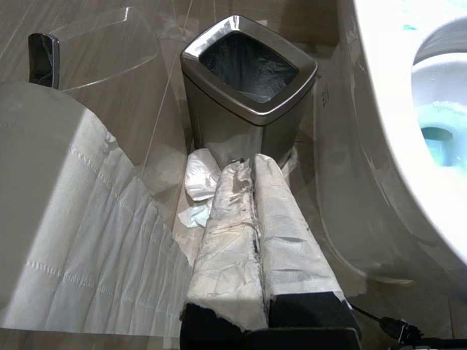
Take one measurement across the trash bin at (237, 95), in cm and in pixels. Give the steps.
Real size ≈ 29.1 cm
Opposite edges: (213, 154), (267, 28)
Size in pixels = √((267 − 213)² + (154 − 28)²) = 137 px
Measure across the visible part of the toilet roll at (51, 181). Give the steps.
Real size ≈ 10.2 cm
Opposite edges: (34, 329), (62, 93)
Size in pixels = √((62 − 34)² + (329 − 93)²) = 238 px
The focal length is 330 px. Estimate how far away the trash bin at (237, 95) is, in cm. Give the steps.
Distance from the camera = focal length × real size / size in pixels = 330 × 29.1 / 137 = 70.1 cm
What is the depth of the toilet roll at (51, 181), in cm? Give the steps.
Distance from the camera = focal length × real size / size in pixels = 330 × 10.2 / 238 = 14.1 cm
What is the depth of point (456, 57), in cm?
51.1
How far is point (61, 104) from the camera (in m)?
0.148
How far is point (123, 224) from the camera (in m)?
0.207
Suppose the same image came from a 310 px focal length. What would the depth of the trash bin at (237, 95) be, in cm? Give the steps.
Distance from the camera = focal length × real size / size in pixels = 310 × 29.1 / 137 = 65.8 cm
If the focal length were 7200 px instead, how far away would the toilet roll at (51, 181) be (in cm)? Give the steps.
Distance from the camera = focal length × real size / size in pixels = 7200 × 10.2 / 238 = 308.6 cm
